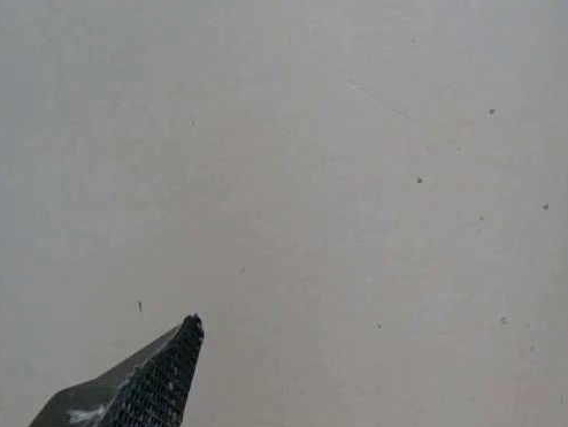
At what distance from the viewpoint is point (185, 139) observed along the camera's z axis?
0.516 meters

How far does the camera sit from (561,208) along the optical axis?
0.439m

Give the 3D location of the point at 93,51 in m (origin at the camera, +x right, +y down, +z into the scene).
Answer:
(-0.161, -0.104, 0.531)

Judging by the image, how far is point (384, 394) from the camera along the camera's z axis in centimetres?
49.0

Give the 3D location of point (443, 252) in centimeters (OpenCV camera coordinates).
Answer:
(13.7, 2.5, 46.7)

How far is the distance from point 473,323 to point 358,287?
104 millimetres

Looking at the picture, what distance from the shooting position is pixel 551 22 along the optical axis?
430 mm

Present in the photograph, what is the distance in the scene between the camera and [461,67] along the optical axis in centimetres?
45.1

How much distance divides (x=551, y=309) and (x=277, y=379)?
0.816 feet

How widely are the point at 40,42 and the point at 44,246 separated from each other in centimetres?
13.7

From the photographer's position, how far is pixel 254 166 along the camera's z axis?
1.649ft

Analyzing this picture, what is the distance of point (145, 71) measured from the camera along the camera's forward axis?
1.709ft

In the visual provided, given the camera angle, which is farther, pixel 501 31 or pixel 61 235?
pixel 61 235

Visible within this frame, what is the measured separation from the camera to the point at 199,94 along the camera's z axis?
1.673ft

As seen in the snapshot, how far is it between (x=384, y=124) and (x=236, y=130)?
129 millimetres

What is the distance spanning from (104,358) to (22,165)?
15.0cm

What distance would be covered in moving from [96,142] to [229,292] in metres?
0.155

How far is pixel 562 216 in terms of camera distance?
0.440 m

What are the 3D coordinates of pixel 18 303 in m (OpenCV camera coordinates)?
(-0.246, 0.065, 0.572)
